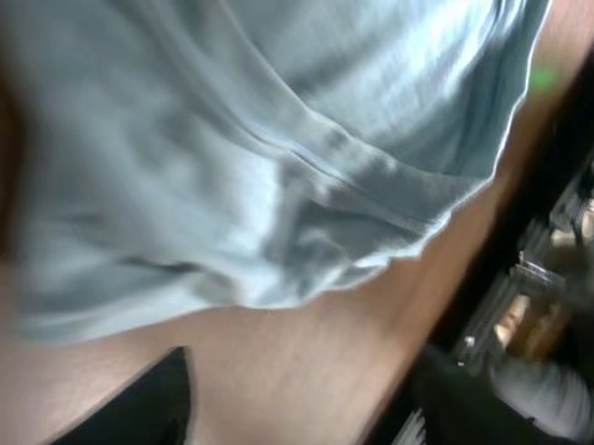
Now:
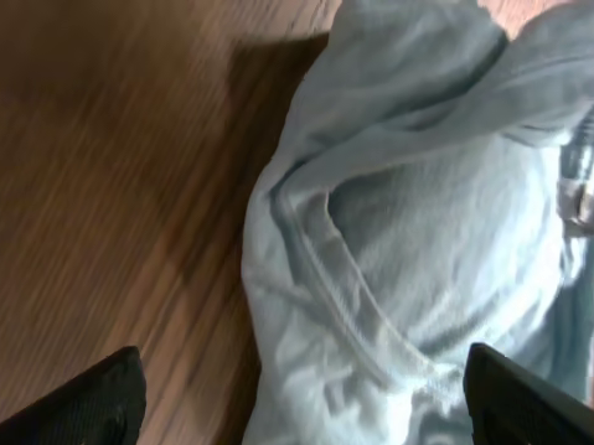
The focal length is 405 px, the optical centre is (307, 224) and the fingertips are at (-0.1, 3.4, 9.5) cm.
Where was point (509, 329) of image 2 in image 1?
[414, 82]
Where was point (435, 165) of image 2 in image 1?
out of view
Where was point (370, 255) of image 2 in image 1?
out of view
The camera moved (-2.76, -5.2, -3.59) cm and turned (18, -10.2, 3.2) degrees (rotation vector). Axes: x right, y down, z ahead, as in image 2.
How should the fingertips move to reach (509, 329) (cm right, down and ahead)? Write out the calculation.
Same point in image 1: (414, 82)
Lens distortion: small
Corrected for the turn = (414, 82) rotated by (-18, 10.2, -3.2) degrees = (482, 203)
Disparity in y = 203 - 329 = -126 px
Pixels from centre = 203 - 224 = -21 px
Depth = (focal length · move down - pixels from centre · move ahead) / disparity = (405 · (-5.2) - (-21) · (-3.59)) / (-126) = (-2106 - 75.39) / (-126) = -2181.39 / (-126) = 17.3 cm
Right of the camera = (x - centre x) · depth / focal length = (509 - 307) · 17.3 / 405 = 8.6 cm
Down from the camera = (y - centre y) · depth / focal length = (329 - 224) · 17.3 / 405 = 4.5 cm
Offset = (right, down, depth) - fingertips = (8.6, 4.5, 17.3) - (-0.1, 3.4, 9.5) = (8.7, 1.1, 7.8) cm
Between the fingers? no
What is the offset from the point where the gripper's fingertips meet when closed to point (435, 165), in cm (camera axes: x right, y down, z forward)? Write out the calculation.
Same point in image 1: out of view, so can't triangulate
Depth by eye ≈ 12.9 cm
Right of the camera = (x - centre x) · depth / focal length = (435 - 307) · 12.9 / 405 = 4.1 cm
Down from the camera = (y - centre y) · depth / focal length = (165 - 224) · 12.9 / 405 = -1.9 cm
Offset = (right, down, depth) - fingertips = (4.1, -1.9, 12.9) - (-0.1, 3.4, 9.5) = (4.2, -5.3, 3.4) cm
Between the fingers? no
